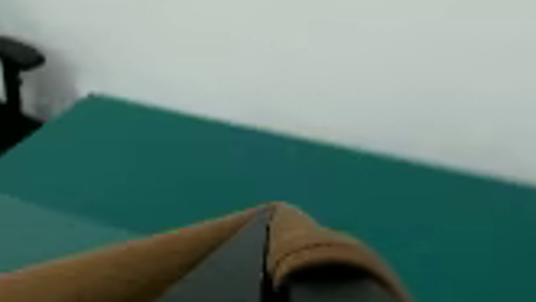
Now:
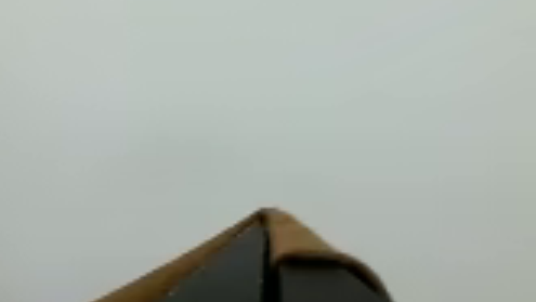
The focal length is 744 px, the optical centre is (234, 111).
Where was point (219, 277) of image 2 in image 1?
on the gripper
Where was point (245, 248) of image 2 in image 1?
on the gripper
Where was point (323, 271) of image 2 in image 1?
on the gripper
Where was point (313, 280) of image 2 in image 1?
on the gripper
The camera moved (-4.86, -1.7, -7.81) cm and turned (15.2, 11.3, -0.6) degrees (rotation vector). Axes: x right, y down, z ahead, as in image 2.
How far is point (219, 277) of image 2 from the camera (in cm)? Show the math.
Same point in image 1: it moves with the camera, so can't triangulate
Depth by eye ≈ 12.7 cm
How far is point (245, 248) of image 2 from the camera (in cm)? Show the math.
Same point in image 1: it moves with the camera, so can't triangulate
Depth by eye ≈ 13.8 cm
